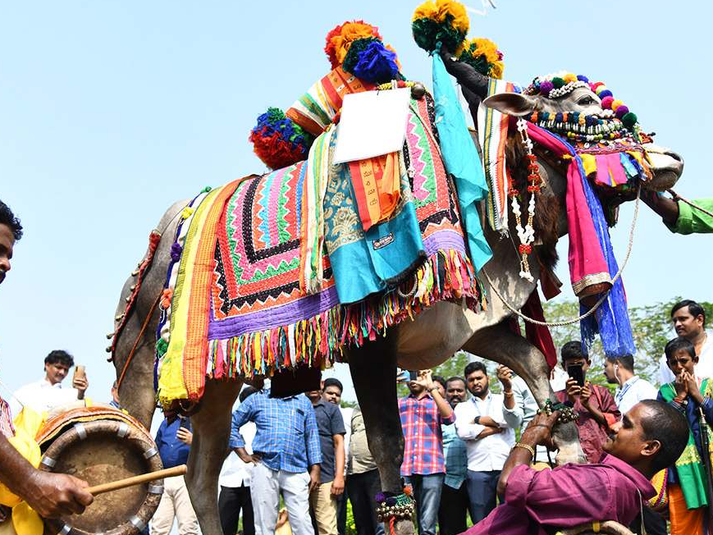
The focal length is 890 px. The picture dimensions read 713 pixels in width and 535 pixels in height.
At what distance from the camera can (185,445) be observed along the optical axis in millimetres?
9688

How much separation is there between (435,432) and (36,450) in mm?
6003

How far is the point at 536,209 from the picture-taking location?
5.37 meters

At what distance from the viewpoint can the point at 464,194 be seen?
202 inches

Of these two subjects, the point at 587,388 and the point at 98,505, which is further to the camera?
the point at 587,388

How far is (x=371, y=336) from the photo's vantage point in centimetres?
502

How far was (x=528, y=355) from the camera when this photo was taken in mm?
5524

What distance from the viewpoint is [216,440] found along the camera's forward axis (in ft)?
21.2

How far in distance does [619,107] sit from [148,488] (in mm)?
3569

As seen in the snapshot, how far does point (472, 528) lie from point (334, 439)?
557cm

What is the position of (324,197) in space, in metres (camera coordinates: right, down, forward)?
(-0.19, -0.43, 5.39)

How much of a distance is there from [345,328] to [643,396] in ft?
12.8

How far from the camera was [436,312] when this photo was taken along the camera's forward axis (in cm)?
543

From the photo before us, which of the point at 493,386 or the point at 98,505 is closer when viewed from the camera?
the point at 98,505

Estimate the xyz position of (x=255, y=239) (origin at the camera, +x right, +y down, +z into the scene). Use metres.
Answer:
(-0.64, -0.18, 5.66)

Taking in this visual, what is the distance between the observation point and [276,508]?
9.19 metres

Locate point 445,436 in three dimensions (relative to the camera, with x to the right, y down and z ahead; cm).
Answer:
(97, 182, 960)

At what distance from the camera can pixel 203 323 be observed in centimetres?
557

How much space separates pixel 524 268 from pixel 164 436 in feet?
18.8

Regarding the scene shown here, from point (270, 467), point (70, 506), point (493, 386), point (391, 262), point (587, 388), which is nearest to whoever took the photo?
point (70, 506)

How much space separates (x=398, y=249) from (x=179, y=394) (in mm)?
1596

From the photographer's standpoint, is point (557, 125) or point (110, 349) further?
point (110, 349)

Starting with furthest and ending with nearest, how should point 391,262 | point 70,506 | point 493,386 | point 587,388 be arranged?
point 493,386 > point 587,388 > point 391,262 > point 70,506
